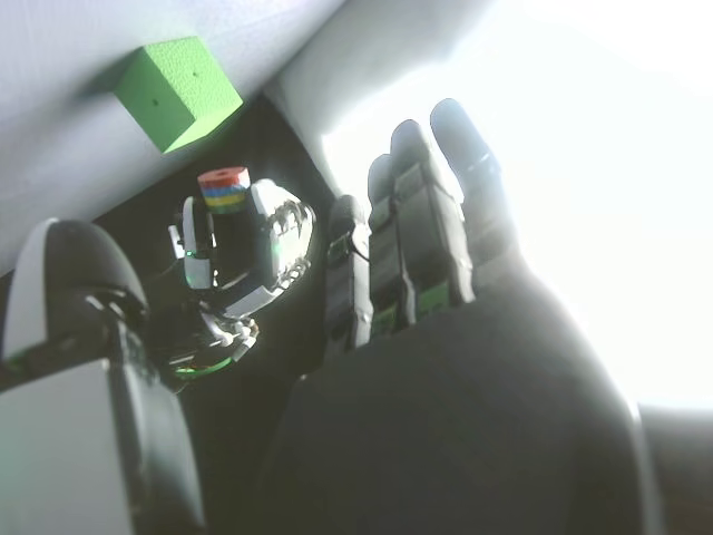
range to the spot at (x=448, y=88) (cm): 45.4
